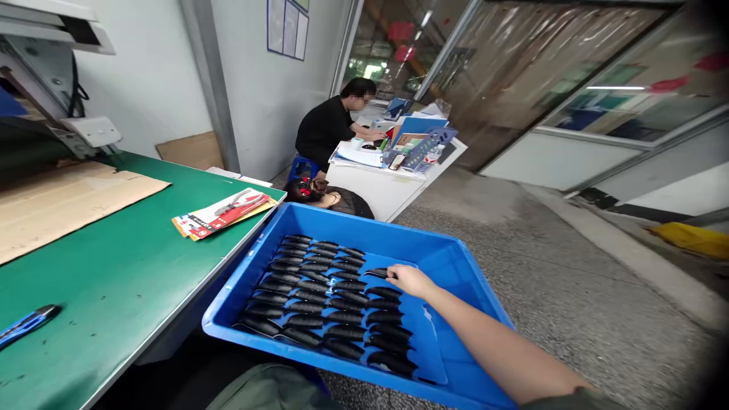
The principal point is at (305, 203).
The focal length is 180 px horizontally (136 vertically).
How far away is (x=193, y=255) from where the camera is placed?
0.337m

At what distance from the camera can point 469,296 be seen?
43.9cm

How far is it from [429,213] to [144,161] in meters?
2.509

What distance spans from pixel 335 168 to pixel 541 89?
349.9cm

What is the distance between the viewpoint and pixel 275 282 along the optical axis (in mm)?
534

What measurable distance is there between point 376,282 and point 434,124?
1.142 m

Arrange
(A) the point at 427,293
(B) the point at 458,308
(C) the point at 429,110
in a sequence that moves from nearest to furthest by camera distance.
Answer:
(B) the point at 458,308, (A) the point at 427,293, (C) the point at 429,110

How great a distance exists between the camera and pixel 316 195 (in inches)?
30.80

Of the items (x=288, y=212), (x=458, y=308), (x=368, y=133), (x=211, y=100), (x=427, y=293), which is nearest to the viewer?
(x=458, y=308)

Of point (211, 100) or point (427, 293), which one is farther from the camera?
point (211, 100)

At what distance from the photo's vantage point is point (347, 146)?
124.3 cm

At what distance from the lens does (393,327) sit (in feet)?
1.541

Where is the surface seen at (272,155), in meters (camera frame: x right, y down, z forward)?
(-0.356, -0.693, 1.960)

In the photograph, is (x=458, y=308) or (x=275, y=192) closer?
(x=458, y=308)

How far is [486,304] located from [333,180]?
0.959 m

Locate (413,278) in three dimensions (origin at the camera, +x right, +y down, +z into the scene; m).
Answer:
(0.267, 0.249, 0.444)

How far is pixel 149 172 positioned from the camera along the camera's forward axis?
1.766ft

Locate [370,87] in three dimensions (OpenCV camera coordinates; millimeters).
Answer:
(487, -1142, 1336)

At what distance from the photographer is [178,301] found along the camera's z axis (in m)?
0.270

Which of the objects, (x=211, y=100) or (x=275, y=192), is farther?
(x=211, y=100)

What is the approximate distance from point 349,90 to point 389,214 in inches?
49.68

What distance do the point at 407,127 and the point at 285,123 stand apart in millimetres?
1324

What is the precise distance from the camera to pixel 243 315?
459 mm
